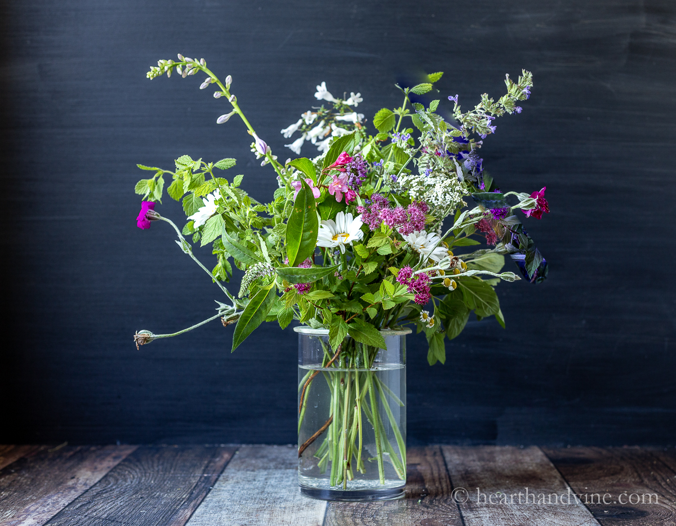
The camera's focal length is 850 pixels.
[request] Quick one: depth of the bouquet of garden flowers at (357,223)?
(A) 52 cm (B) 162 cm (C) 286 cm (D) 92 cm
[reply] D
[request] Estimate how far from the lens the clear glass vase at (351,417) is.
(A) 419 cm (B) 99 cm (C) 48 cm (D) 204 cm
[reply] B
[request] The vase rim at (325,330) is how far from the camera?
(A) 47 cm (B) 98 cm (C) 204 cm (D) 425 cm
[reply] B
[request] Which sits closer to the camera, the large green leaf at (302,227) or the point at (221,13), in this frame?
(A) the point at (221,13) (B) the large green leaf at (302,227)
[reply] B
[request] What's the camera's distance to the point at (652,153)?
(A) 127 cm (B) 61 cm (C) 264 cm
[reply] A
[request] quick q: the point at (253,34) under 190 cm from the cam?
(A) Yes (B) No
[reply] A
